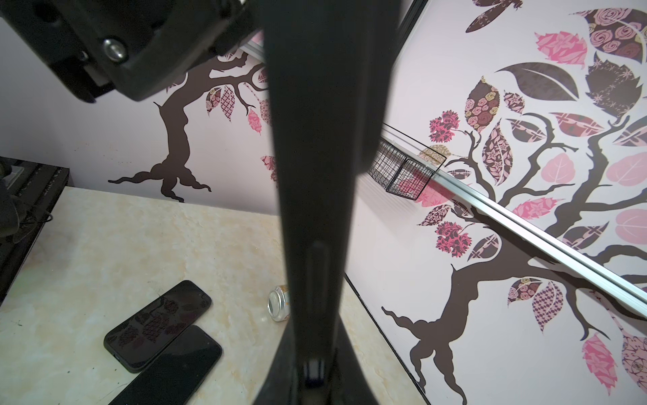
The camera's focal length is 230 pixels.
Of the phone located at column 145, row 333 and the can located at column 279, row 296, the one sitting further away is the can.
To fit around the phone located at column 145, row 333, the fingers should spread 7 centimeters.
